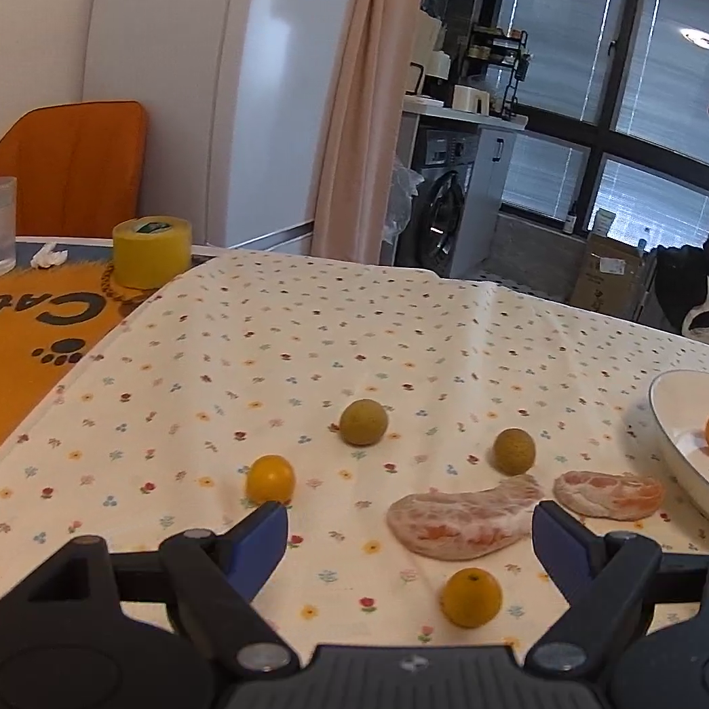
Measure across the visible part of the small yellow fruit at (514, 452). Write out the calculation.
Physical size ≈ 2.5 cm
Endpoints: (492, 452), (535, 452)
Size in the image = 535 − 492 = 43 px
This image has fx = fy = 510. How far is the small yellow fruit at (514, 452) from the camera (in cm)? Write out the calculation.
Distance from the camera = focal length × physical size / size in the image = 510 × 2.5 / 43 = 29.7 cm
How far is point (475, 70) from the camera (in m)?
2.43
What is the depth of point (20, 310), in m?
0.35
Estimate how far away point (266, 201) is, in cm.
98.4
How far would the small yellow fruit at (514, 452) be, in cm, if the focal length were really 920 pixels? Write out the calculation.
Distance from the camera = focal length × physical size / size in the image = 920 × 2.5 / 43 = 53.5 cm
